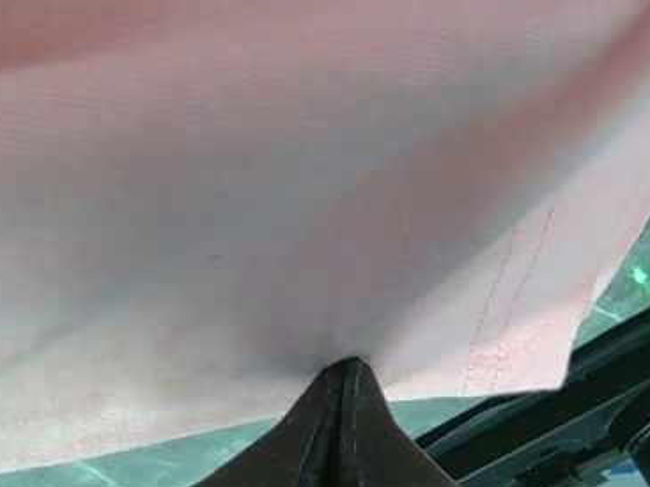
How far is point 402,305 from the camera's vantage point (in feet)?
0.441

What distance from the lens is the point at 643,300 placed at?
16.8cm

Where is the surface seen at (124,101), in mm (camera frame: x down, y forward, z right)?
(-16, 84, -23)

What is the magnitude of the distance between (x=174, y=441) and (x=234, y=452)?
19mm

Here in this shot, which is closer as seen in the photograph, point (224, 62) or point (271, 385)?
point (224, 62)

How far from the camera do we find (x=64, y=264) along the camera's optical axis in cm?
10.1

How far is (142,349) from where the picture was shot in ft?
0.405

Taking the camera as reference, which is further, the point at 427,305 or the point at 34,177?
the point at 427,305

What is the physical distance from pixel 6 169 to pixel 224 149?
26mm

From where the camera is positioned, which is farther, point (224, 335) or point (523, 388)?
point (523, 388)

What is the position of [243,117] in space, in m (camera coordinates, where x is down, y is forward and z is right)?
(-0.016, 0.089, -0.010)

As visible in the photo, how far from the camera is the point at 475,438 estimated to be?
7.94 inches

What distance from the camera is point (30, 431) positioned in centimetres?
13.1

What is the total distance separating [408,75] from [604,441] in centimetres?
16.4

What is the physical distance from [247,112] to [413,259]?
0.157ft

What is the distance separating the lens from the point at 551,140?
108 millimetres

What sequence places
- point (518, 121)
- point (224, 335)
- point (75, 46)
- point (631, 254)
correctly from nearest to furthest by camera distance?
1. point (75, 46)
2. point (518, 121)
3. point (224, 335)
4. point (631, 254)

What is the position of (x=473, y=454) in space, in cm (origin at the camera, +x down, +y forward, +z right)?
(6.3, 20.1, 4.4)

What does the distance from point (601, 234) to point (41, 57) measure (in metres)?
0.101

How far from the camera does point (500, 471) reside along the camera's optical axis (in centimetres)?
20.4

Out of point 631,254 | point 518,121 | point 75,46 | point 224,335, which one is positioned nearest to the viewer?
point 75,46

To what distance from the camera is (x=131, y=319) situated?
0.380 feet

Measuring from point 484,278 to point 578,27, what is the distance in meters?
0.055
